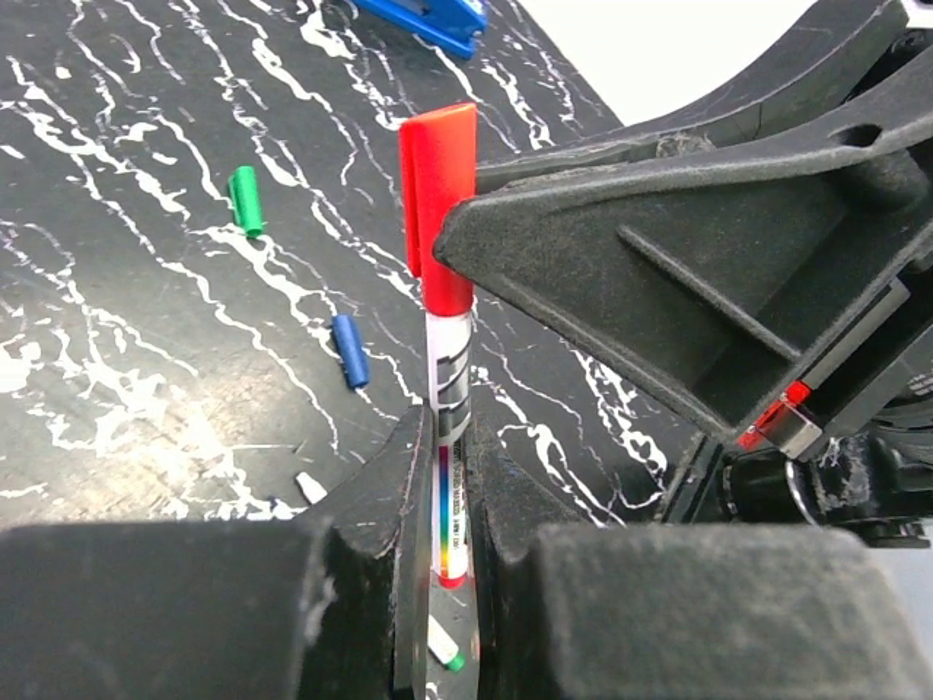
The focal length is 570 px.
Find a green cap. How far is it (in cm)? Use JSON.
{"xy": [247, 200], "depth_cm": 32.4}
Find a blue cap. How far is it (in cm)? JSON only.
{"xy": [349, 350], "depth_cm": 32.3}
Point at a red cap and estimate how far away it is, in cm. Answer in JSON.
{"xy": [436, 190], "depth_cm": 10.7}
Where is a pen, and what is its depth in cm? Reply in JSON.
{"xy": [451, 481], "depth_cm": 15.0}
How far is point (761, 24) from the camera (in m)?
0.48
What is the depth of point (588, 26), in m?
0.56
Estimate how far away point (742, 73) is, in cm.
14.3
